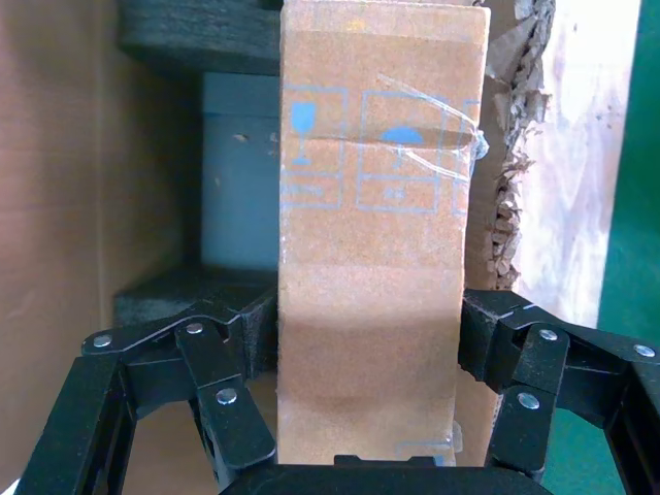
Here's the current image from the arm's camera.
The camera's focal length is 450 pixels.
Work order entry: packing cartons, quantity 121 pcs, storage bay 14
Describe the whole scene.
A black gripper has its two fingers on either side of a narrow brown cardboard box printed with pale blue symbols. Behind it is a larger open cardboard container with dark blocks and a blue-grey surface inside. On the right there is a torn cardboard edge, a pale scuffed surface and a strip of green.
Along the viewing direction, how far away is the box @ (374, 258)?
0.123 m
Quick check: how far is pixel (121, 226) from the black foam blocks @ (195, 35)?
0.170 m
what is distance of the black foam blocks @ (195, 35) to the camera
0.361 m
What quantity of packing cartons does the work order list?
The work order lists 121 pcs.
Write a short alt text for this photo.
A black two-fingered gripper around a brown cardboard box with blue printed symbols, above a larger open box.
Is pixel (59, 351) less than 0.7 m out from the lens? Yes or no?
yes
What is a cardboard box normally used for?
It is normally used to hold and protect goods while they are stored or shipped.
